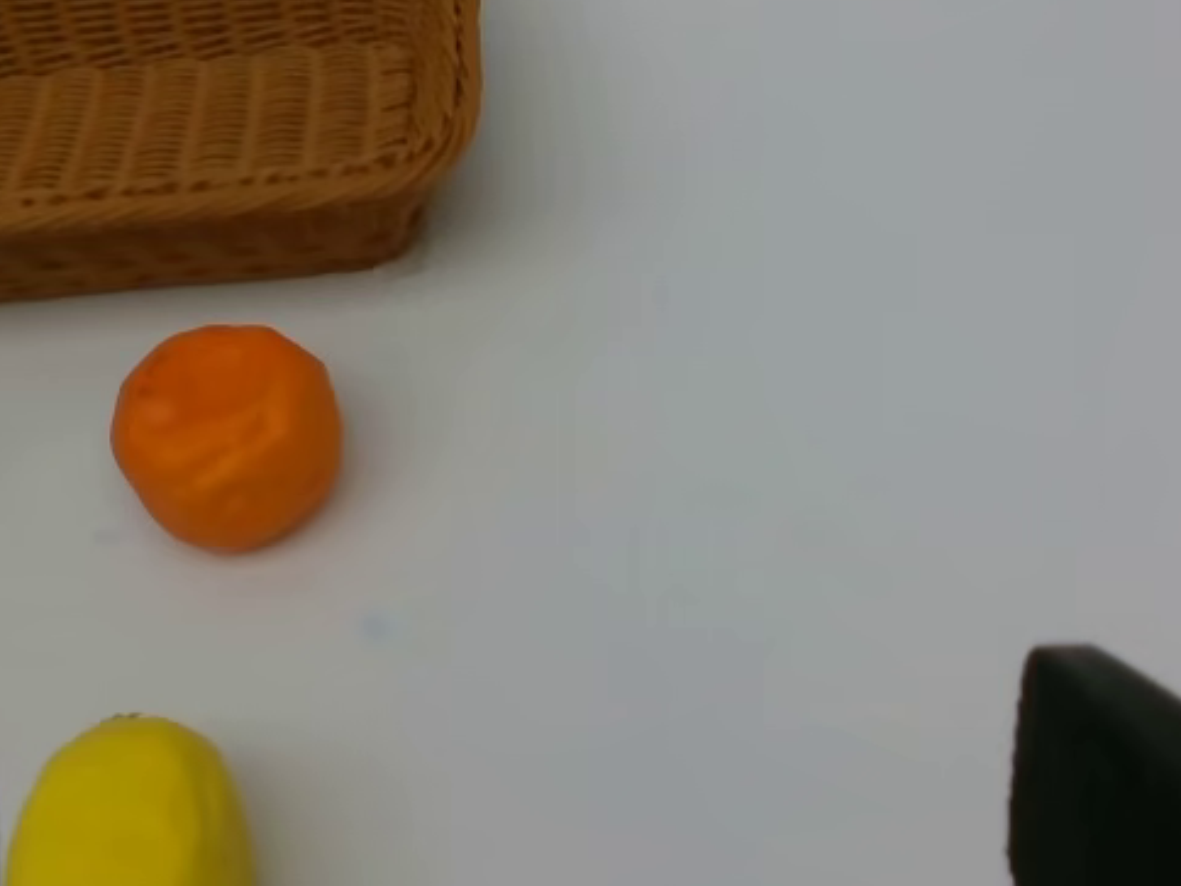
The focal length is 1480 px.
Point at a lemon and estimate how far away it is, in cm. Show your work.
Location: (128, 840)
Opposite edges: (18, 827), (245, 827)
Apparent span = 245 − 18 = 227 px
Actual span ≈ 5.4 cm
Depth = focal length × actual span ÷ apparent span = 1480 × 5.4 ÷ 227 = 35.2 cm
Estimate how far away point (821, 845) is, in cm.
39.3
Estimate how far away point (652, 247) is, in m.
0.556
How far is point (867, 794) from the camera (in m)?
0.401
